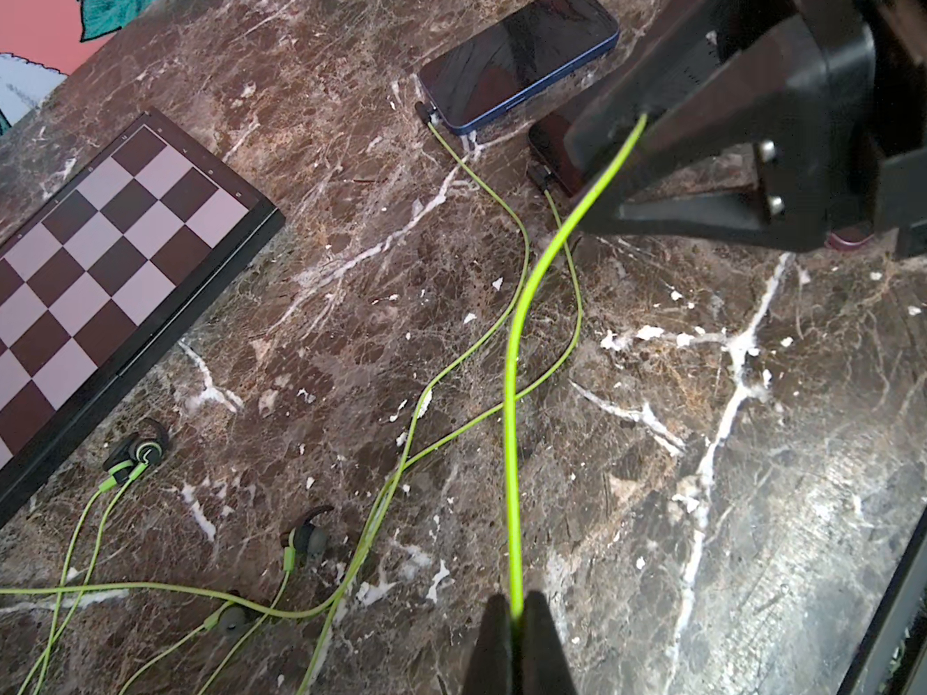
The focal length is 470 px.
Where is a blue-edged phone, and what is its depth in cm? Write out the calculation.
Position in the image: (518, 54)
Edge pixels: (434, 106), (603, 7)
Size in pixels = √((603 - 434)² + (106 - 7)²) = 196 px
Physical size ≈ 14.9 cm
Distance from the camera = focal length · physical size / size in pixels = 470 · 14.9 / 196 = 35.7 cm
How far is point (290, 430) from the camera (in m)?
0.29
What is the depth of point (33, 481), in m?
0.29
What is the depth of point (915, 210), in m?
0.12
